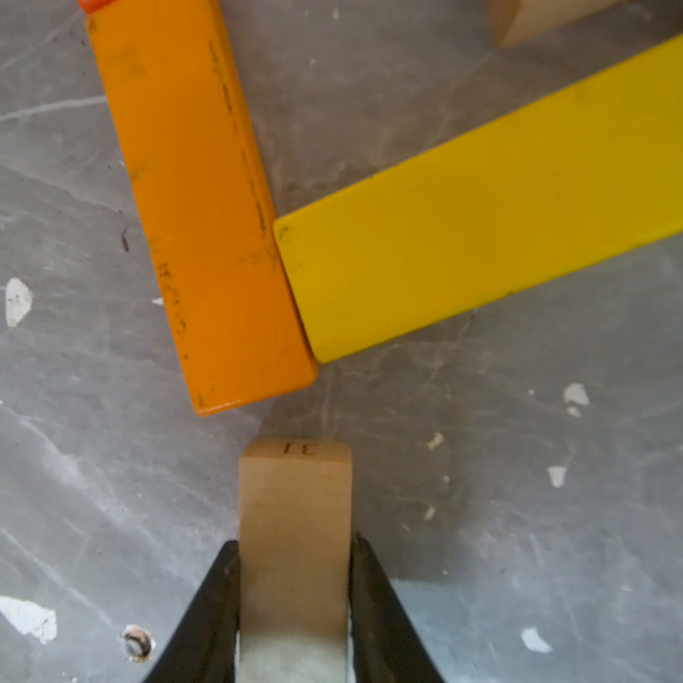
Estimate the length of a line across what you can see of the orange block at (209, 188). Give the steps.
Physical span ≈ 2.9 cm
Edge pixels: (138, 209), (263, 174)
Span in the image = √((263 − 138)² + (209 − 174)²) = 130 px
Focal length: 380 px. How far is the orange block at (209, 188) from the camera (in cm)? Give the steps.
Depth = focal length × physical span ÷ span in the image = 380 × 2.9 ÷ 130 = 8.5 cm
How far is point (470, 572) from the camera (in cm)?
9.2
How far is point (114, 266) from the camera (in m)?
0.104
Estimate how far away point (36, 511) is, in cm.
11.4
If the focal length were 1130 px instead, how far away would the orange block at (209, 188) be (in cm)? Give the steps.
Depth = focal length × physical span ÷ span in the image = 1130 × 2.9 ÷ 130 = 25.2 cm
